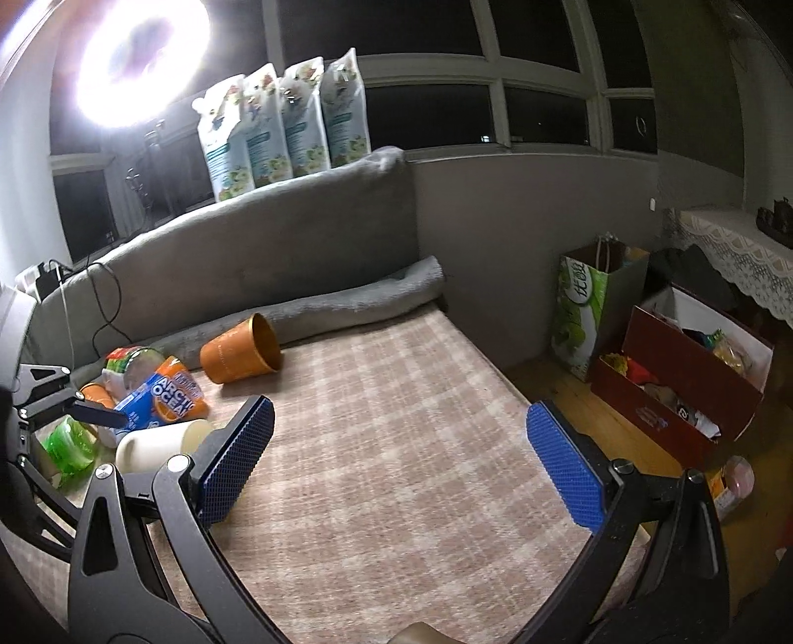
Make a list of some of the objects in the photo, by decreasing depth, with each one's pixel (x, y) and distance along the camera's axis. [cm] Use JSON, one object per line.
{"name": "green paper bag", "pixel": [597, 292], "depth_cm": 44.9}
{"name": "white detergent pouch", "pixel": [268, 153], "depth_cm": 42.0}
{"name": "white detergent pouch", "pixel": [342, 91], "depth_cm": 41.9}
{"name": "white detergent pouch", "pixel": [299, 94], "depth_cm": 40.0}
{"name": "white detergent pouch", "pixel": [221, 134], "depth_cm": 37.9}
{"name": "orange cup", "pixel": [251, 348], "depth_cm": 29.4}
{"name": "instant noodle cup", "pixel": [171, 395], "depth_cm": 25.2}

